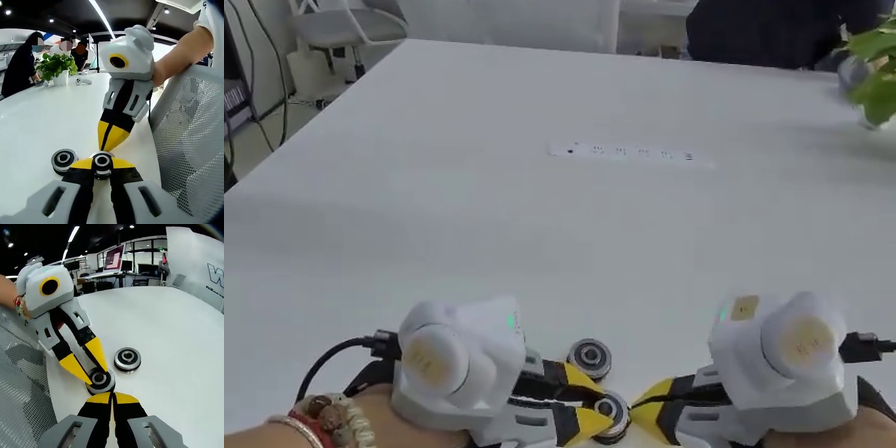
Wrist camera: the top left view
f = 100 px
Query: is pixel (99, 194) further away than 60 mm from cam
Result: Yes
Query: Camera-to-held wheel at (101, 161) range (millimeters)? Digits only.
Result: 124
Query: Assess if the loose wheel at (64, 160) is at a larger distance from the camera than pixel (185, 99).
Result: No
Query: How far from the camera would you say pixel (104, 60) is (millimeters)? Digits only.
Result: 131
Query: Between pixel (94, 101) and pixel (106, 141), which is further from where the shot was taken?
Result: pixel (94, 101)
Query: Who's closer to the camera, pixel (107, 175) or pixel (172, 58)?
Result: pixel (107, 175)
